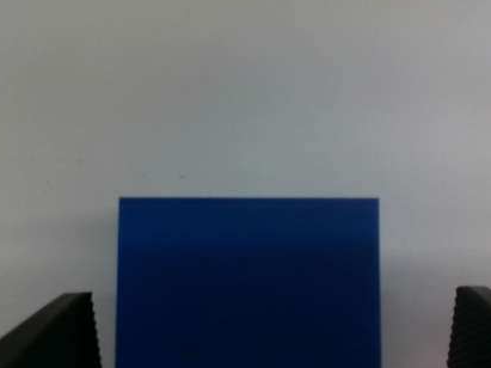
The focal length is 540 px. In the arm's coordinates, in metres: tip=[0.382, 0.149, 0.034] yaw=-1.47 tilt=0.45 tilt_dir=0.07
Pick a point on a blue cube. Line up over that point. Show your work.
Blue cube: pixel (247, 293)
Spot straight below the gripper: (281, 333)
Gap right in the picture ≈ -0.008 m
Gap up in the picture ≈ 0.011 m
Picture right, in the arm's axes = (cos(yaw), sin(yaw)) = (cos(-1.47), sin(-1.47)) = (0.101, -0.995)
Picture up, in the arm's axes = (-sin(yaw), cos(yaw)) = (0.995, 0.101)
Move = gap right × picture right + gap up × picture up = -0.008 × (0.101, -0.995) + 0.011 × (0.995, 0.101) = (0.010, 0.009) m
New position = tip + move = (0.382, 0.149) + (0.010, 0.009) = (0.392, 0.158) m
Length of the move = √(0.010² + 0.009²) = 0.013 m
Lined up to begin with (within 0.02 m)? 0.013 < 0.02, so yes
